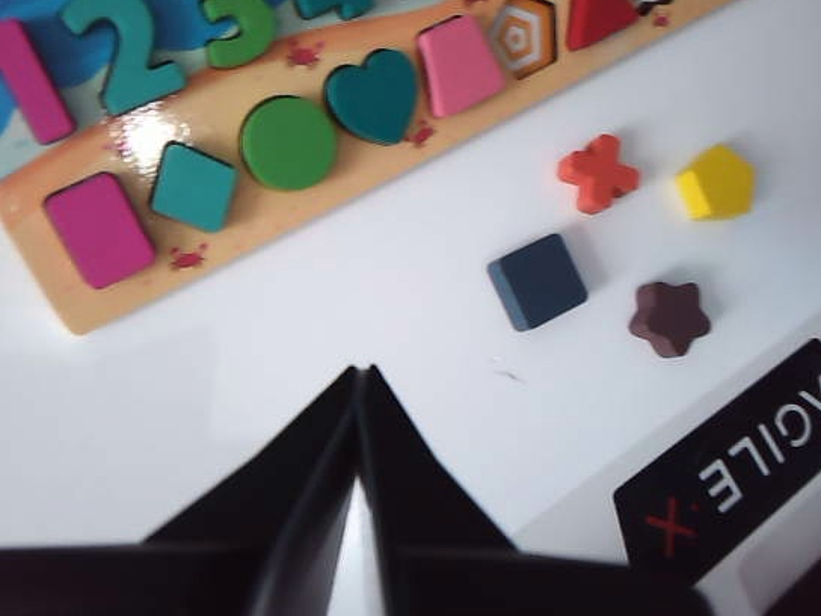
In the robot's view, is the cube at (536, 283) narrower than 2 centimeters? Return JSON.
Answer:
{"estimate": false}
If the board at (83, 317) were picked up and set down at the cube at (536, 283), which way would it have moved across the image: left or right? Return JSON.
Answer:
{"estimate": "right"}
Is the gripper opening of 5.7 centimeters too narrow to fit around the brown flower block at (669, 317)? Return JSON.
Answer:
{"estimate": false}
